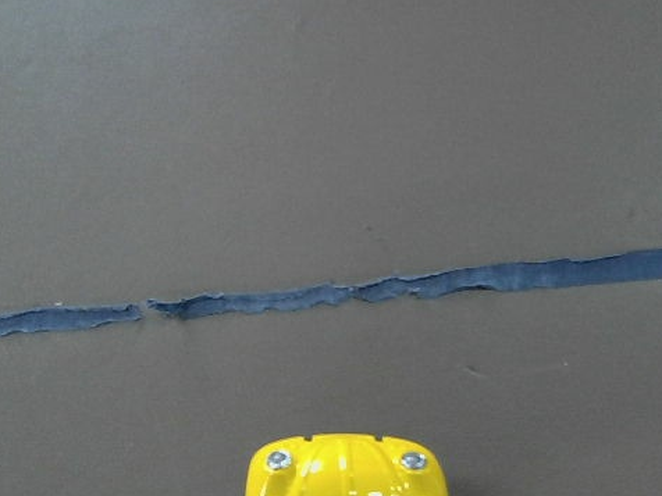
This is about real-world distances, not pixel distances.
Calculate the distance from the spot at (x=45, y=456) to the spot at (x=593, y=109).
Approx. 8.3 inches
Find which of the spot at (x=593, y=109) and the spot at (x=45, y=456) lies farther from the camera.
The spot at (x=593, y=109)
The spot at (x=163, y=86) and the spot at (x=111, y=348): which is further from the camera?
The spot at (x=163, y=86)
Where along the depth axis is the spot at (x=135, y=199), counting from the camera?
Approx. 8.6 inches
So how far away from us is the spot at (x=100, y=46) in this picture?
Approx. 9.5 inches
